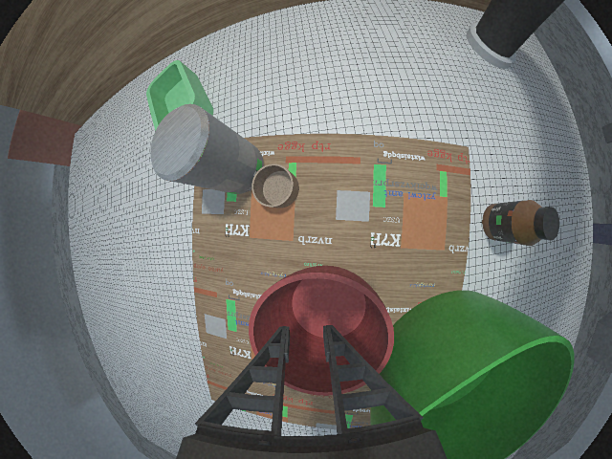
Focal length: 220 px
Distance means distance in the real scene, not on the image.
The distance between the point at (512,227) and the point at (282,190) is 254 mm.
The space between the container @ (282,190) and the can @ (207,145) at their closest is 4 mm.
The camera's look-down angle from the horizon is 79 deg.
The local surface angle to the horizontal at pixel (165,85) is 89 deg.
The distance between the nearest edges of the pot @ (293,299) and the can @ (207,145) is 104 mm.
